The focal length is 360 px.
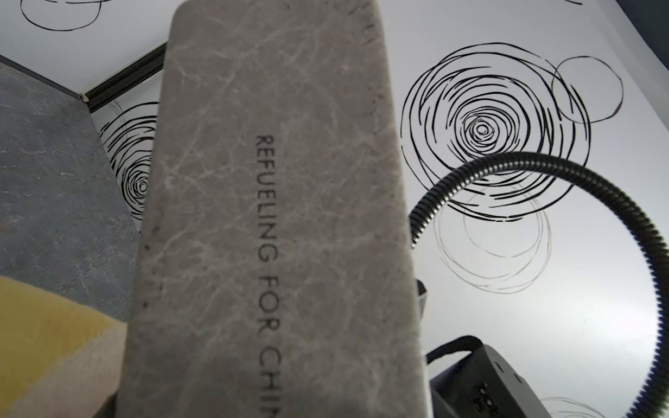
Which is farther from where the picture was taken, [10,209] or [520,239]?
[520,239]

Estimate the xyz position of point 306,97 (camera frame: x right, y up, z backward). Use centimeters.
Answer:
(-0.8, 2.8, -9.8)

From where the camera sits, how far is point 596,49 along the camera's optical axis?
72.4cm

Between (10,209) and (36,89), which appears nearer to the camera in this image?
(10,209)

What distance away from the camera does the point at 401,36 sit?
0.730m

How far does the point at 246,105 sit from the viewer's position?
0.095 m

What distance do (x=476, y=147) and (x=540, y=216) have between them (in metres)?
0.155

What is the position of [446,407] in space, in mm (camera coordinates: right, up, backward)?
(25, -43, -93)

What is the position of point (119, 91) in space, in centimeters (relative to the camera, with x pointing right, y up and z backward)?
(-47.8, 24.3, -72.7)

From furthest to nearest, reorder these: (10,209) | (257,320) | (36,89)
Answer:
(36,89)
(10,209)
(257,320)

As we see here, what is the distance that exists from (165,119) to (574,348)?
0.791m

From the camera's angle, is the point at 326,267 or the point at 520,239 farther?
the point at 520,239

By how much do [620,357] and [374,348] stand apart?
79.3cm

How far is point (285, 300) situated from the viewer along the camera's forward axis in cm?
8.1

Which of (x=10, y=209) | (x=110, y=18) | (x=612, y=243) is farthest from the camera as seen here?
(x=612, y=243)

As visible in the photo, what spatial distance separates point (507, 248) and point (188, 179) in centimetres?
71.2

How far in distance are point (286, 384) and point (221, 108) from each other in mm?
65

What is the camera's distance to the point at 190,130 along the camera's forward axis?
0.091m

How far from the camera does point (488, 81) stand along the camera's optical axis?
0.724 m

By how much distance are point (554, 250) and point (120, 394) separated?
764 mm

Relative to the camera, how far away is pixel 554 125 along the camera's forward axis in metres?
0.719

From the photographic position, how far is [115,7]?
571 millimetres

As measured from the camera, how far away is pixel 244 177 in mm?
88
